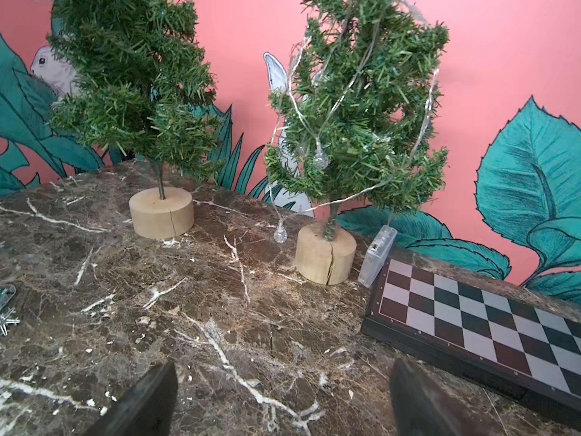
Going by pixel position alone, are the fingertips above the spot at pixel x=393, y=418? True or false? true
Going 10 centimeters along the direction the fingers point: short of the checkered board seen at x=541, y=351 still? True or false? true
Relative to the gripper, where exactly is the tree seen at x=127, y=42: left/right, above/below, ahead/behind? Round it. left by 20 centimeters / up by 13 centimeters / forward by 34 centimeters
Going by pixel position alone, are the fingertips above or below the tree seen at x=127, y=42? below
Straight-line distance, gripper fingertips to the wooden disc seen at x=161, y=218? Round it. ~42 centimeters
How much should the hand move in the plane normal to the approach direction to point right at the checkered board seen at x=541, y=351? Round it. right by 30 centimeters / down by 17 centimeters
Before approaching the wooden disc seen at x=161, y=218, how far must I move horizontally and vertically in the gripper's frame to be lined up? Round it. left by 20 centimeters / down by 11 centimeters
